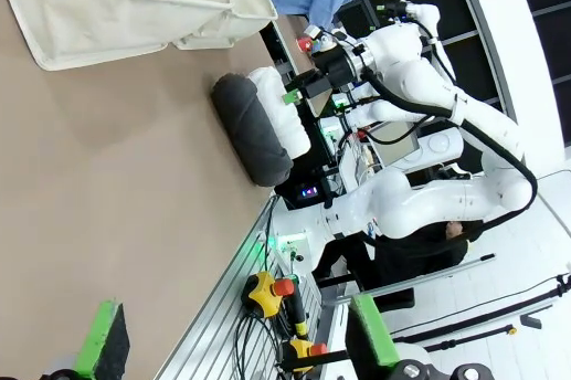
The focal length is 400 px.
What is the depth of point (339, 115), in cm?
215.5
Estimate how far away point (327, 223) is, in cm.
105.0
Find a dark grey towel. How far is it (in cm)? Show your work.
Position in the image: (267, 162)
Opposite edges: (224, 75), (277, 183)
Span in the image = √((277 - 224)² + (183 - 75)²) = 120 px
True span ≈ 21.1 cm
Depth = focal length · true span / span in the image = 400 · 21.1 / 120 = 70.3 cm
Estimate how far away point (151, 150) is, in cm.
49.2
